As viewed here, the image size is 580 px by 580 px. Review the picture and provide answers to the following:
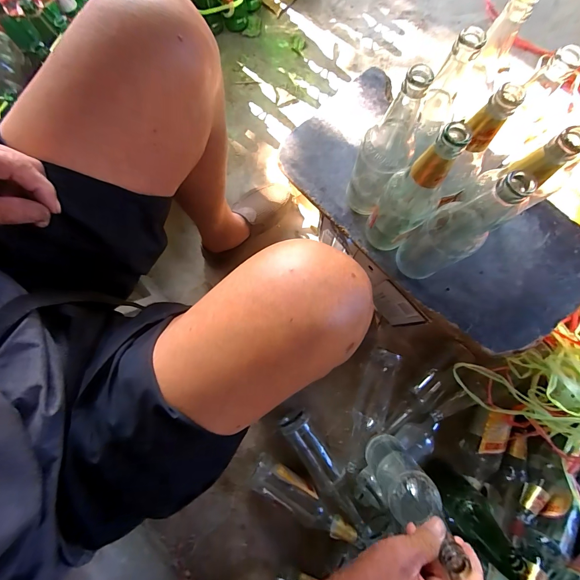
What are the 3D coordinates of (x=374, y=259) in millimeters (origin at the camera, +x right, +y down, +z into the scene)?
(144, -53, 523)

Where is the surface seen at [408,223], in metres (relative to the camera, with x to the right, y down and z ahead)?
(0.157, -0.088, 0.404)

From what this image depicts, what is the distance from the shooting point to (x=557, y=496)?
24.11 inches

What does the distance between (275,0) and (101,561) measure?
55.34 inches

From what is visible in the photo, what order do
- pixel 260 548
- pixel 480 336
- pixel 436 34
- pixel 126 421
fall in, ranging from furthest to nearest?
pixel 436 34 > pixel 260 548 > pixel 480 336 > pixel 126 421

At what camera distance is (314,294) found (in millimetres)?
218

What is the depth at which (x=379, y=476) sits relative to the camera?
0.51 metres

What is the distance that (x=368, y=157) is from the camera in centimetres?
39.3

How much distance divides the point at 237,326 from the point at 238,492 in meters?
0.65

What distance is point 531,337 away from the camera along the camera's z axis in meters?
0.50

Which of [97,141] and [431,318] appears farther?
[431,318]

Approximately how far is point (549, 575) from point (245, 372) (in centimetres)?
74.1

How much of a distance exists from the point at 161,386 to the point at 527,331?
0.54 meters

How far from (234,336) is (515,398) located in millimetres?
634

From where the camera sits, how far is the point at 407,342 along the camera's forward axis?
0.73 meters

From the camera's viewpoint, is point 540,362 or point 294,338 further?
point 540,362

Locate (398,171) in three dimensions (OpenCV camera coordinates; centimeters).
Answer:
(13.6, -14.9, 38.0)

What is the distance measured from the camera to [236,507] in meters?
0.71

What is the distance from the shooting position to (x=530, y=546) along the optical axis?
609 millimetres

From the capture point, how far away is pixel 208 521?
70.7 centimetres

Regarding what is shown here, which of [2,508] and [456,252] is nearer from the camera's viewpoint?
[2,508]

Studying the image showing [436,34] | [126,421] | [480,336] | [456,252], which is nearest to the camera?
[126,421]

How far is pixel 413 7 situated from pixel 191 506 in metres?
1.44
